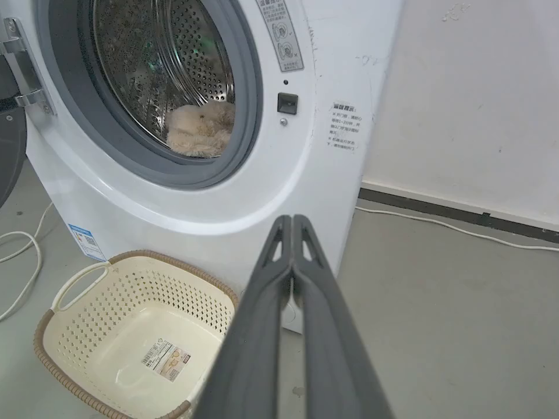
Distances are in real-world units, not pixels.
Measured point to point, the point at <534, 358> and the point at <389, 160> are 23.8 in apart.
In this image, the depth of the point at <537, 390> is roughly 20.9 in.
Relative to the point at <73, 403>, the point at <41, 227> is further back by 15.1 in.
Between the point at <389, 160> and the point at <14, 52>, the one closer to the camera is the point at <14, 52>.
As for the point at <534, 358> and the point at <530, 153>, the farther away is the point at <530, 153>.
The distance from the point at <530, 153> to the point at <14, 52> is 42.6 in.
